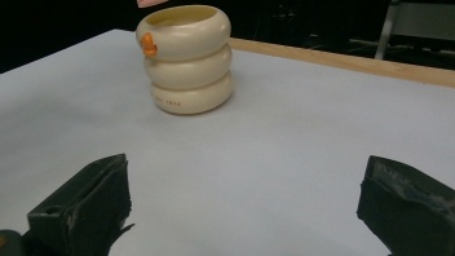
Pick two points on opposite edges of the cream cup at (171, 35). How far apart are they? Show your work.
Actual size: about 9.3 cm
Endpoints: (139, 42), (229, 24)
Size in the image = sqrt((229 - 139)^2 + (42 - 24)^2) = 92 px
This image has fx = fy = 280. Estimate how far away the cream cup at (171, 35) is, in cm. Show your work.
Depth = focal length * actual size / size in the image = 280 * 9.3 / 92 = 28.3 cm
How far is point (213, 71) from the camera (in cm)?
29.7
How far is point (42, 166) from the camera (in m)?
0.283
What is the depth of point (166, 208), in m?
0.226
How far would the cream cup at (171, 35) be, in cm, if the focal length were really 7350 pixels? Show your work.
Depth = focal length * actual size / size in the image = 7350 * 9.3 / 92 = 743.0 cm
